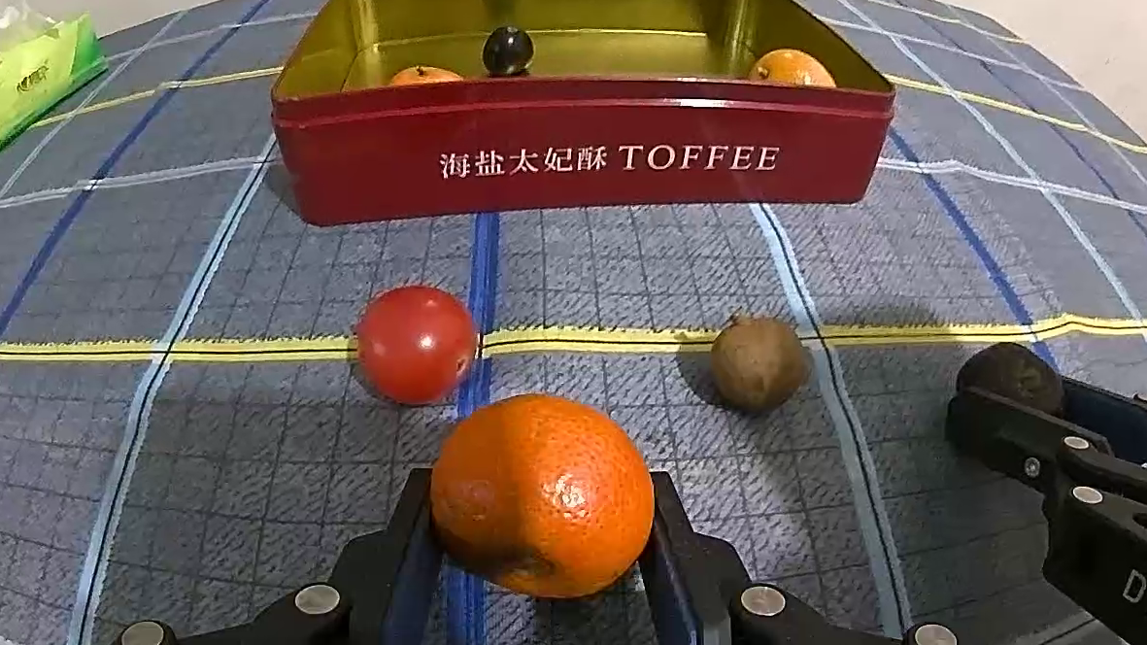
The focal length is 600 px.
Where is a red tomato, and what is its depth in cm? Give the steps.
Location: (417, 346)
Edge pixels: (356, 345), (477, 345)
Size in pixels = 477 - 356 = 121 px
True size ≈ 3.1 cm
Depth = focal length · true size / size in pixels = 600 · 3.1 / 121 = 15.4 cm
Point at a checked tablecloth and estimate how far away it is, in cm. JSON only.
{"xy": [47, 453], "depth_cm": 14.2}
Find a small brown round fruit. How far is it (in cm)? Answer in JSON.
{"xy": [758, 362], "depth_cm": 14.6}
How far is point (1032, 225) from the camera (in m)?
0.223
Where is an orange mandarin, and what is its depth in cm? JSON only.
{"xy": [544, 493], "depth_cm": 9.1}
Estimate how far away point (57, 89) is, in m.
0.324
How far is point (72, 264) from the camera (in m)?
0.202
